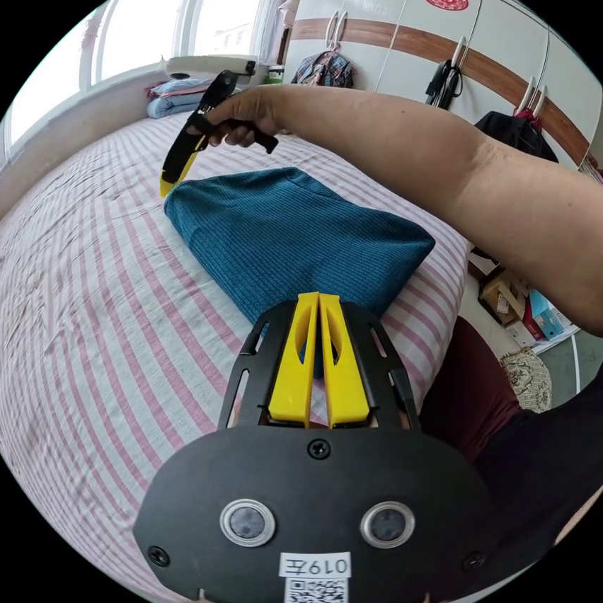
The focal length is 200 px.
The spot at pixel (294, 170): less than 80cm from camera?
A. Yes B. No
A
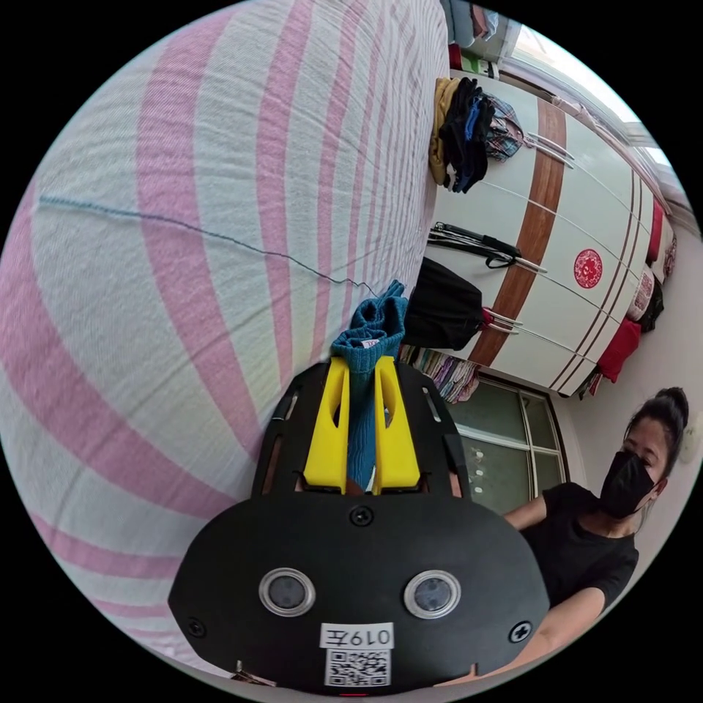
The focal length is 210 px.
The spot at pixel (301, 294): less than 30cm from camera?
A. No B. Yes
B
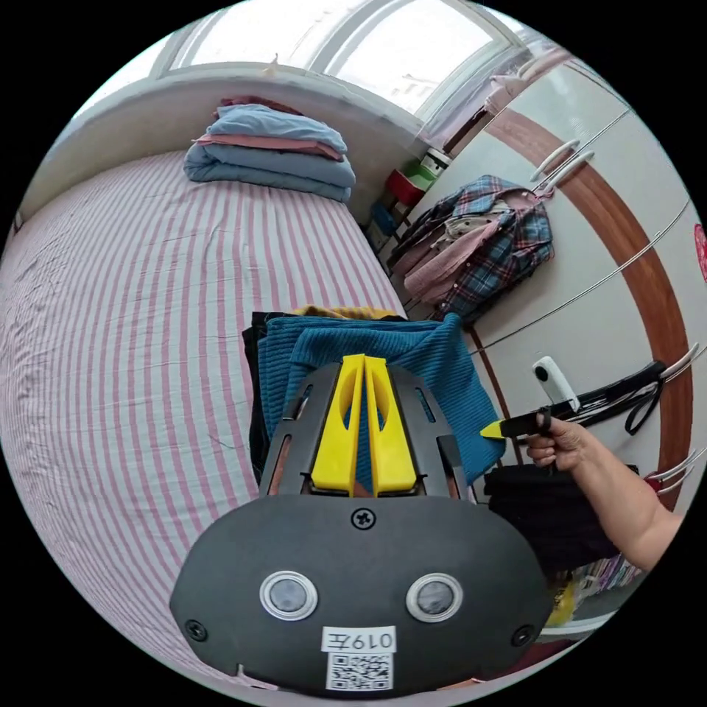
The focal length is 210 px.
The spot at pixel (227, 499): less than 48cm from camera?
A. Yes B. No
A
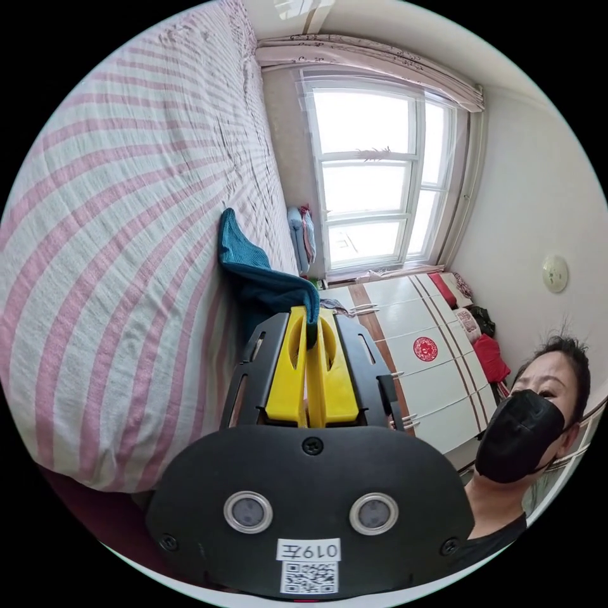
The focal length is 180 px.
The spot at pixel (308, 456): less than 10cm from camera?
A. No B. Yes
B
